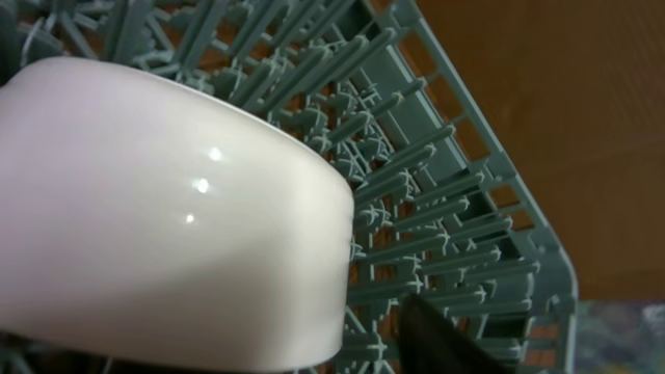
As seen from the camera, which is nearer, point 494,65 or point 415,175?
point 415,175

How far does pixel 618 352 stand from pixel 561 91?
39.8 centimetres

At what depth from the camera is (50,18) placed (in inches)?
7.94

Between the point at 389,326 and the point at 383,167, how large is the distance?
142 mm

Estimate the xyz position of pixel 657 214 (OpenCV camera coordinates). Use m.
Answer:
(0.398, 0.035, 0.406)

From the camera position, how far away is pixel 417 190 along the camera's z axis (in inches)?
13.92

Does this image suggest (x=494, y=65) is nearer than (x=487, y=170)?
No

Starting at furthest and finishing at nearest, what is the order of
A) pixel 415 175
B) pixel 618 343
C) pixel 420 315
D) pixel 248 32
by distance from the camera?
pixel 618 343
pixel 415 175
pixel 248 32
pixel 420 315

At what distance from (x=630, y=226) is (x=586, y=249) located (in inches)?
2.24

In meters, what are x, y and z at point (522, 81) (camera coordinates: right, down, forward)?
(0.246, -0.133, 0.428)

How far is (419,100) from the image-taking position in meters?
0.348

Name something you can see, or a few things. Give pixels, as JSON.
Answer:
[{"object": "pale dish", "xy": [166, 208]}]

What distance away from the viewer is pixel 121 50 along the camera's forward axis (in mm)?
216

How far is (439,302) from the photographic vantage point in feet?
0.989

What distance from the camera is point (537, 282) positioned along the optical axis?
34.9 centimetres

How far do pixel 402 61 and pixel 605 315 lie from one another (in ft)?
1.549

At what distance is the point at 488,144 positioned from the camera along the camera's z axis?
33.3 cm

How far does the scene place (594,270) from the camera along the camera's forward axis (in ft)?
1.516
